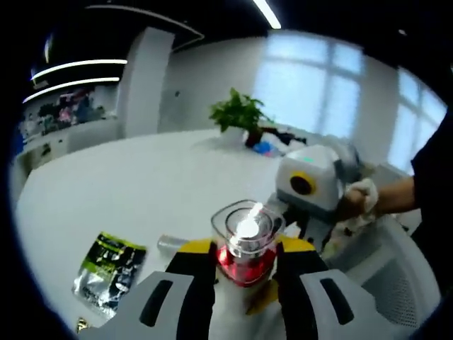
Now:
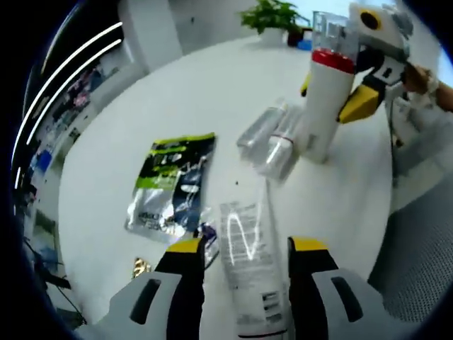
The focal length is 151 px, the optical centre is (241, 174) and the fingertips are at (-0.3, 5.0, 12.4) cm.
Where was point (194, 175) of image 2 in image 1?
[126, 278]
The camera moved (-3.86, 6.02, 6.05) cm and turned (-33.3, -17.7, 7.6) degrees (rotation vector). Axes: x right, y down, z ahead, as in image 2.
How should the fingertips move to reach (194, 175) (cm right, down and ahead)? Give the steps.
In image 1: (126, 278)
Lens distortion: too large to triangulate
Estimated depth ≈ 17.9 cm
Right of the camera ≈ -5.8 cm
Down from the camera ≈ 0.1 cm
From the fingertips = (right, down, depth) - fingertips = (-5.8, 0.1, 17.9) - (-0.3, 5.0, 12.4) = (-5.5, -4.9, 5.5) cm
Is that point where the fingertips would close? no
